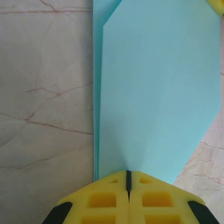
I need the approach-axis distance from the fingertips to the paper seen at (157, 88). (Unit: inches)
It's 1.2 in.
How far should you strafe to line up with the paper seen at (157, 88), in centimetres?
My estimate is 1.6 cm right.
